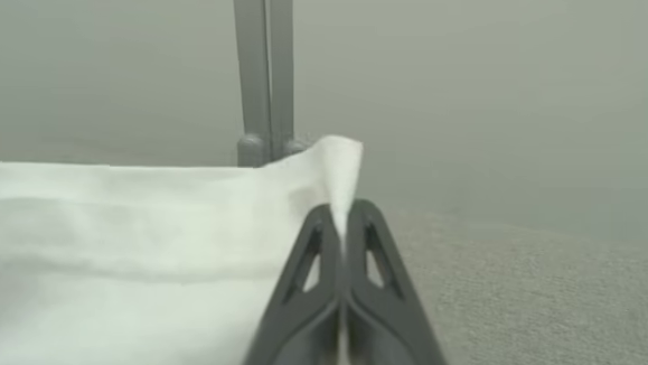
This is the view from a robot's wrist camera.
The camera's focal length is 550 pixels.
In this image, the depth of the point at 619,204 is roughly 68.7 centimeters.
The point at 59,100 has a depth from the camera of 82.1 centimeters.
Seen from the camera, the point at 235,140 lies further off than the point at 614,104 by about 16.0 centimeters.
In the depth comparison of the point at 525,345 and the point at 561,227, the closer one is the point at 525,345.
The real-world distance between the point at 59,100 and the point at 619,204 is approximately 79.0 centimeters.
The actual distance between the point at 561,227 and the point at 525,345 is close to 47.5 centimeters.
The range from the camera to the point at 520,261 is 36.3 centimeters.
